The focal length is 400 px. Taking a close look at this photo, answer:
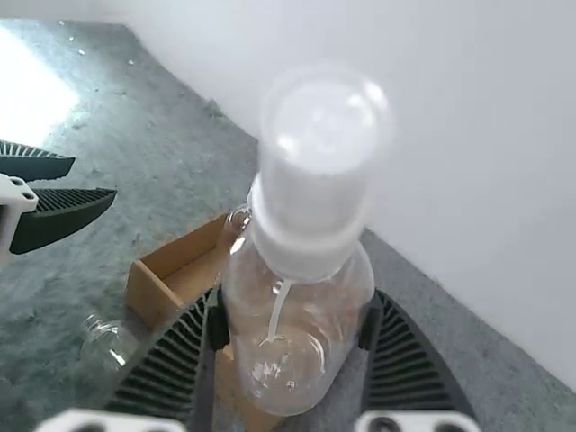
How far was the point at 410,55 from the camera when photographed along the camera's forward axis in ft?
1.50

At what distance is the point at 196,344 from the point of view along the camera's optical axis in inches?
3.95

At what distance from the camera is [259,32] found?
55.7cm

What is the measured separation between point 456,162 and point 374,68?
14.7 centimetres

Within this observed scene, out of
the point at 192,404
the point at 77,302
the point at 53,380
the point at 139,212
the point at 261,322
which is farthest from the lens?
the point at 139,212

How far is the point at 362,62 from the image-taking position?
19.30 inches

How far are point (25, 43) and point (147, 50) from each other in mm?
181

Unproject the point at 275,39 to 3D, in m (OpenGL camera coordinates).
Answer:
(-0.028, 0.239, -0.545)

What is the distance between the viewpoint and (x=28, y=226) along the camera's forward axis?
191 mm

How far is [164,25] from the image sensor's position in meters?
0.65

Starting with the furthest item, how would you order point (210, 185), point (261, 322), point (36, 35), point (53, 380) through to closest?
point (36, 35) → point (210, 185) → point (53, 380) → point (261, 322)

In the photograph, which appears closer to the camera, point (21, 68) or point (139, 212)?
point (139, 212)

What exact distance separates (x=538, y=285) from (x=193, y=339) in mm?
469

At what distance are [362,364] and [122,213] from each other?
27.6cm

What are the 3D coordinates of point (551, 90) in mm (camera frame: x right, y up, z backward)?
(246, 123, -393)

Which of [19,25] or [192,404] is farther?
[19,25]

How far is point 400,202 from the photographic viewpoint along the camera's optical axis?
52.2 centimetres

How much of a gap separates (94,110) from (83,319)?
30.9 centimetres

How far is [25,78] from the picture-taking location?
50.7 cm

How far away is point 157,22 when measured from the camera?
0.66 metres

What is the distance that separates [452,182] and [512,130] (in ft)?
0.28

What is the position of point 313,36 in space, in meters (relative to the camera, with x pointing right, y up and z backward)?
(0.021, 0.229, -0.515)

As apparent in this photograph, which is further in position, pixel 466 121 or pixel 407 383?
pixel 466 121
